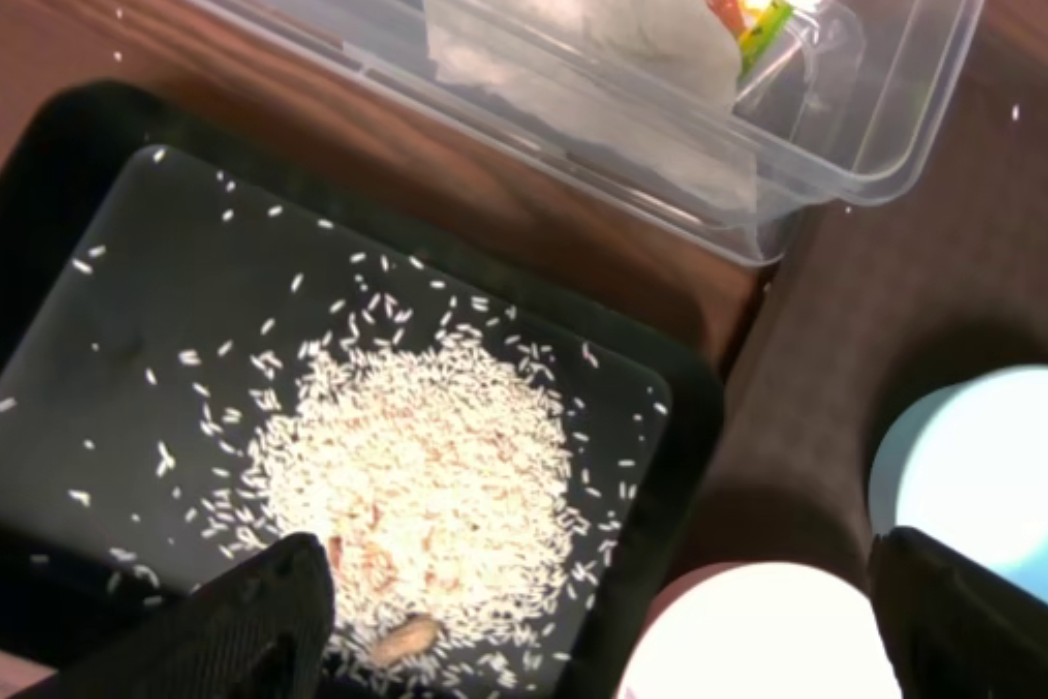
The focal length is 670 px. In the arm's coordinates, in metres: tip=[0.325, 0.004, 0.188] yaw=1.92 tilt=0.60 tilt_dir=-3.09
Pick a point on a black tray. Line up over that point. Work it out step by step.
Black tray: pixel (38, 609)
Where the gripper would land: (501, 457)
Gap right in the image ~ -0.168 m
Gap up in the image ~ -0.054 m
Image right, in the arm's axes = (cos(yaw), sin(yaw)) = (cos(1.92), sin(1.92)) = (-0.342, 0.940)
Image up, in the arm's axes = (-sin(yaw), cos(yaw)) = (-0.940, -0.342)
Move = gap right * image right + gap up * image up = -0.168 * (-0.342, 0.940) + (-0.054) * (-0.940, -0.342) = (0.108, -0.139) m
New position = tip + move = (0.325, 0.004) + (0.108, -0.139) = (0.433, -0.135) m
Length of the move = sqrt(0.108**2 + (-0.139)**2) = 0.176 m
Lined up already (within 0.02 m)? 0.176 >= 0.02, so no
